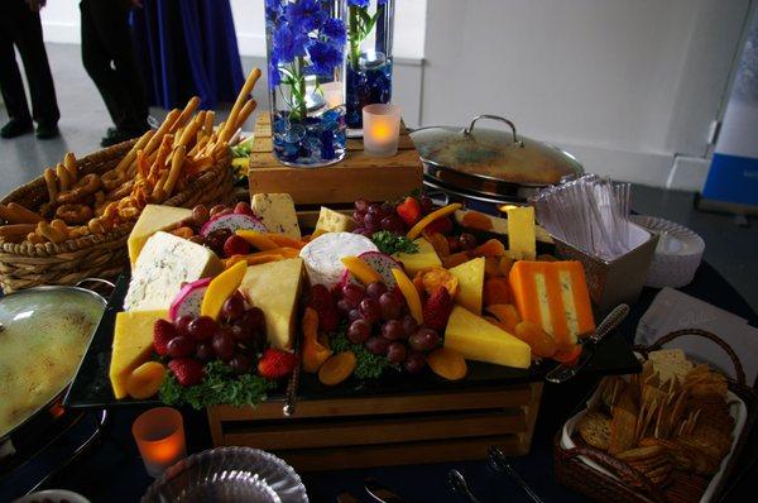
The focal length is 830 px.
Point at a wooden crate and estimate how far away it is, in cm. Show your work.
Position in the image: (385, 429)
Edge pixels: (211, 434), (535, 421)
Apparent span = sqrt((535 - 211)^2 + (434 - 421)^2) = 324 px
Physical span ≈ 39.5 cm
Distance from the camera = focal length * physical span / apparent span = 830 * 39.5 / 324 = 101.2 cm
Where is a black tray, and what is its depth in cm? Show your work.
Position in the image: (311, 387)
Edge pixels: (78, 372), (629, 372)
Apparent span = 629 - 78 = 551 px
Physical span ≈ 65.0 cm
Distance from the camera = focal length * physical span / apparent span = 830 * 65.0 / 551 = 97.9 cm
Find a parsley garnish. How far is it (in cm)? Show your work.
Position in the image: (216, 388)
Edge pixels: (161, 392), (276, 386)
Apparent span = sqrt((276 - 161)^2 + (392 - 386)^2) = 115 px
Physical span ≈ 13.0 cm
Distance from the camera = focal length * physical span / apparent span = 830 * 13.0 / 115 = 93.8 cm
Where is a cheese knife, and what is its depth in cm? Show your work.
Position in the image: (589, 345)
Edge pixels: (553, 382), (627, 305)
Apparent span = sqrt((627 - 553)^2 + (382 - 305)^2) = 107 px
Physical span ≈ 13.2 cm
Distance from the camera = focal length * physical span / apparent span = 830 * 13.2 / 107 = 102.4 cm
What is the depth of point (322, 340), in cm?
99.9
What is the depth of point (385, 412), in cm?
99.6
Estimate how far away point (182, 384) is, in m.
0.93
